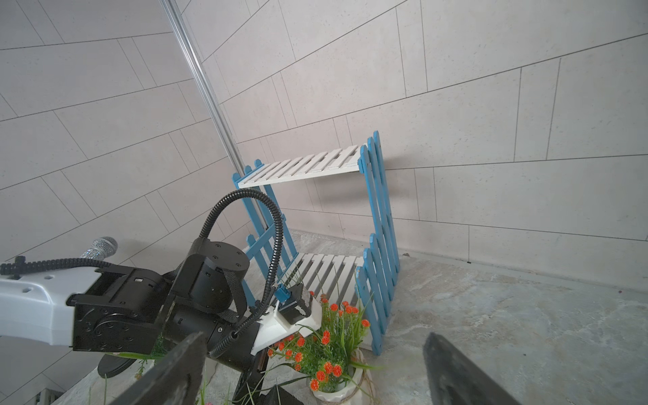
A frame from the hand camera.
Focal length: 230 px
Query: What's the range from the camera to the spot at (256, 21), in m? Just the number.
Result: 0.560
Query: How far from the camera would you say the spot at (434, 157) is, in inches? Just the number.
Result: 17.7
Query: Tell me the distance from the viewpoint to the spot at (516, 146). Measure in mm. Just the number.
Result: 367
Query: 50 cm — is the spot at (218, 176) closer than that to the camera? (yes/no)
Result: No.
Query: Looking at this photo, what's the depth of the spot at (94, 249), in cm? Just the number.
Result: 57.0
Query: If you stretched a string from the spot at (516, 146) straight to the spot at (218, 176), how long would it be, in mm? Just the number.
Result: 862
